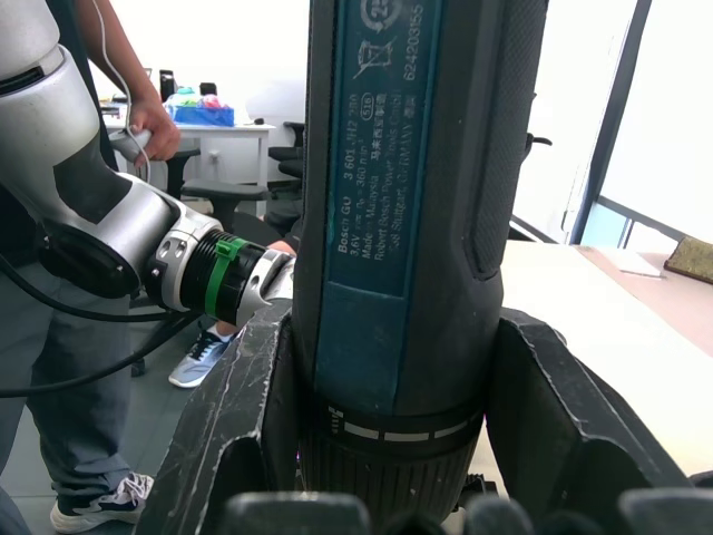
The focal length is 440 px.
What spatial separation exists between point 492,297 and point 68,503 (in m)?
1.078

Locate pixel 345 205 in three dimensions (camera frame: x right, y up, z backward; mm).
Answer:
(-2, 8, -65)

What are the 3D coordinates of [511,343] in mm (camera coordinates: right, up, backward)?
(26, -14, -76)

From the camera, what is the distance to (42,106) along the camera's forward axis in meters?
0.218

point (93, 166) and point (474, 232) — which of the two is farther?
point (93, 166)

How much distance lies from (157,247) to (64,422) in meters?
0.715

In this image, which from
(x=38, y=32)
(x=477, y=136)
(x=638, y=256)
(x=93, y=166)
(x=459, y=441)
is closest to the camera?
(x=477, y=136)

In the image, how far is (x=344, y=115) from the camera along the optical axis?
2.44 inches

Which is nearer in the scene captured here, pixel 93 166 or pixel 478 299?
pixel 478 299

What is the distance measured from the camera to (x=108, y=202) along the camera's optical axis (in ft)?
0.863

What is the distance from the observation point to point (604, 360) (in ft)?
1.223

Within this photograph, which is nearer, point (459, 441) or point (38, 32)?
point (459, 441)

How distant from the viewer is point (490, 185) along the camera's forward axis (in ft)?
0.208

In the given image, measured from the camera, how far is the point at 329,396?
7.5 cm

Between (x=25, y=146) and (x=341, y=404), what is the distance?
24.0 centimetres

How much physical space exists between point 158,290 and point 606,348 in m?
0.371

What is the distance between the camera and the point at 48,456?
2.663 feet

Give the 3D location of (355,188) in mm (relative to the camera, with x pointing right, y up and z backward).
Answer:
(-1, 11, -64)

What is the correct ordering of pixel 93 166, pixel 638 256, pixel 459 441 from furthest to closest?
pixel 638 256
pixel 93 166
pixel 459 441

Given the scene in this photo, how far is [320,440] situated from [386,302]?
0.032 meters

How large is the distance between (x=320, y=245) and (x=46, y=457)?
3.343ft

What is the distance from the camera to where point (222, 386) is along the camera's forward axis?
63mm

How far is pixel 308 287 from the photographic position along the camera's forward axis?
71mm
